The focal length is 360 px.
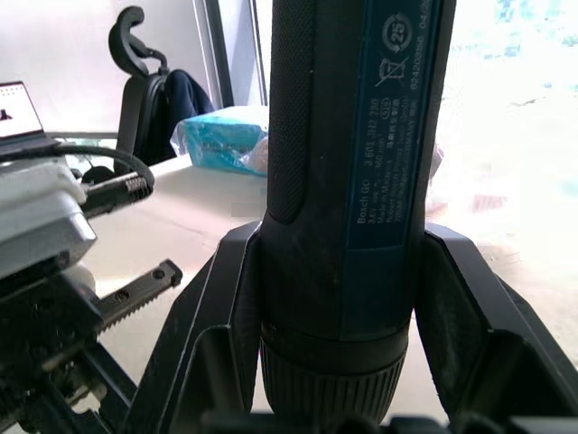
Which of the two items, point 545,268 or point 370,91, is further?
point 545,268

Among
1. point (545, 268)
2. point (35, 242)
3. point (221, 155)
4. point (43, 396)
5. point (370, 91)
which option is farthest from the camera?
point (221, 155)

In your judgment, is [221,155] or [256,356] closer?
[256,356]

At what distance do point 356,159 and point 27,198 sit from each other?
7.9 cm

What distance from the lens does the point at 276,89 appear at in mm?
68

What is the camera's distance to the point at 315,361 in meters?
0.077

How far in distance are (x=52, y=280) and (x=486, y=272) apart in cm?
14.1

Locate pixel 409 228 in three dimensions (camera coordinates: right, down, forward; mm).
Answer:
(24, 3, 70)

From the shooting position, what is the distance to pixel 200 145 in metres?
0.623

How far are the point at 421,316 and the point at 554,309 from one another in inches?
8.93

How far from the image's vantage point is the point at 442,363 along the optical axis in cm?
7.0

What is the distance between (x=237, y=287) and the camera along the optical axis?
66mm

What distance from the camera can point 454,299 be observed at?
6.5 centimetres

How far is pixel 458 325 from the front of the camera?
63 mm

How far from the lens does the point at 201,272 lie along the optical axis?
7.0 cm

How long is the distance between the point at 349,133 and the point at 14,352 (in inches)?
5.20

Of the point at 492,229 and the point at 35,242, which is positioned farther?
the point at 492,229

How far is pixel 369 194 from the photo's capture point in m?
0.065

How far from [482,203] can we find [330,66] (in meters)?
0.375

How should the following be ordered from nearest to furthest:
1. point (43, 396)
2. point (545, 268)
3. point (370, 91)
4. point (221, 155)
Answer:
point (370, 91), point (43, 396), point (545, 268), point (221, 155)

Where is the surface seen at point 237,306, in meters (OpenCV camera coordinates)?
(-0.009, 0.016, 0.063)

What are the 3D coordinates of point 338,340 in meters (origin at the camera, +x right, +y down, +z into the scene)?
(0.010, 0.027, 0.075)

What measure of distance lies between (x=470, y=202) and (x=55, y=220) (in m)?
0.389
